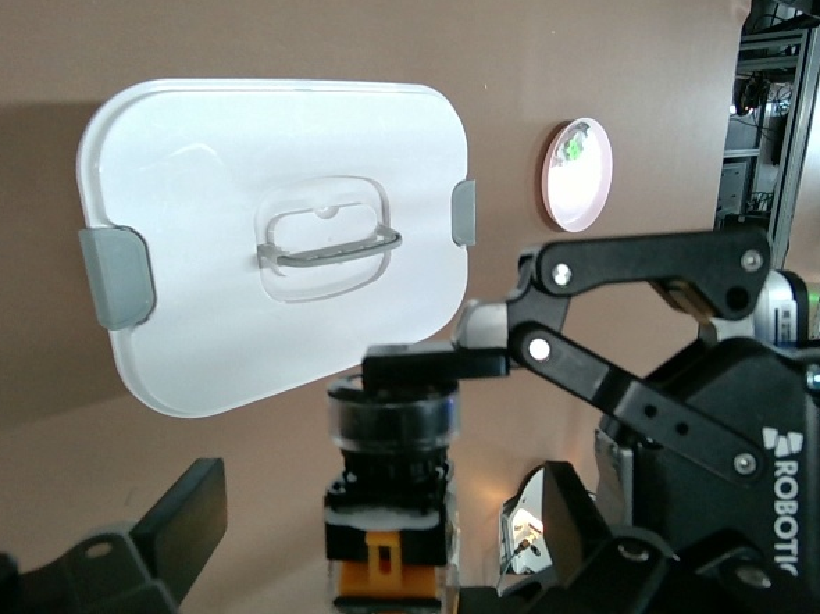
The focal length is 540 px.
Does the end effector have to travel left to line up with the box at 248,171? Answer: yes
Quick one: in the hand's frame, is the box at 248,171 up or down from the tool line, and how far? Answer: up: 12.4 centimetres
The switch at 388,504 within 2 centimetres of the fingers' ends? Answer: yes
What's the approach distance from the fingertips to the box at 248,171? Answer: 22.3 centimetres
